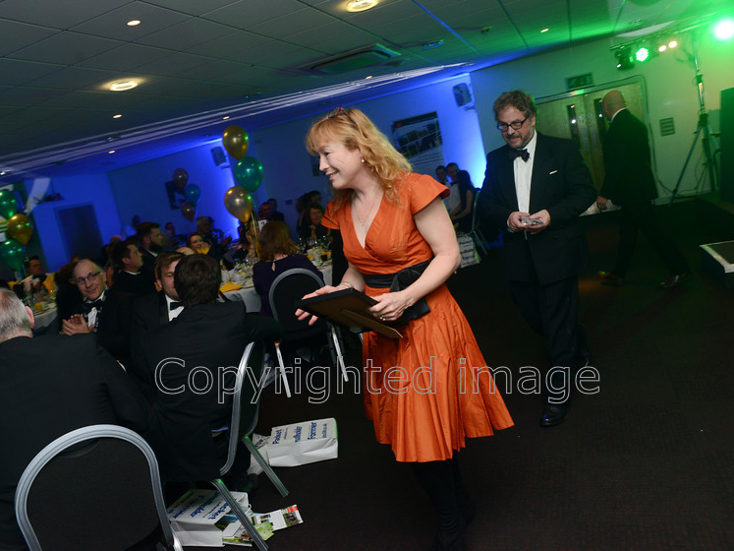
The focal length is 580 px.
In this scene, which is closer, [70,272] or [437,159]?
[70,272]

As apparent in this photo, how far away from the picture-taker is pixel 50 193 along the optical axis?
527 inches

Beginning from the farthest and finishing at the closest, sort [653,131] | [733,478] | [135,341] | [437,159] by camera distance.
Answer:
[437,159] > [653,131] > [135,341] > [733,478]

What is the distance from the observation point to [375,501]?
8.71 ft

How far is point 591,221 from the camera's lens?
1011cm

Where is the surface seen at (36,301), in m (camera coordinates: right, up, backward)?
(-3.66, -0.29, -6.47)

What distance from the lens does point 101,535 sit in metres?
1.76

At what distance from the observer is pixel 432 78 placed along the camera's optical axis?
10716 mm

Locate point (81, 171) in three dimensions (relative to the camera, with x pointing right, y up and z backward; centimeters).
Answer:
(-662, 240, -1349)

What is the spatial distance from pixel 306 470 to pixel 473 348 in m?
1.51

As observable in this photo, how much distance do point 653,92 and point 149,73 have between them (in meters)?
8.17

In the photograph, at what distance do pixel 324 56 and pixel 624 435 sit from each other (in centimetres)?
515

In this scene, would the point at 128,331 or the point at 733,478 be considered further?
the point at 128,331

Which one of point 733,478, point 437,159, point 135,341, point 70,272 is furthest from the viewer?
point 437,159

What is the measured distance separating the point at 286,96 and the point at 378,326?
7729 millimetres

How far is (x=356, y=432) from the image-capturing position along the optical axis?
3.41 meters

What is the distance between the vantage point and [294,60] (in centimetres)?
634

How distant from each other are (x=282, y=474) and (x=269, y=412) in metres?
0.98

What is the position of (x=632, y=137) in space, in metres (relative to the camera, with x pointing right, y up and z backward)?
(2.34, 1.22, -5.06)

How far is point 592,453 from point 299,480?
1.46 m

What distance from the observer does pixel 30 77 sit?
4882 mm

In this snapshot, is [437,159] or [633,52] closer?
[633,52]

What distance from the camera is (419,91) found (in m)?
11.8
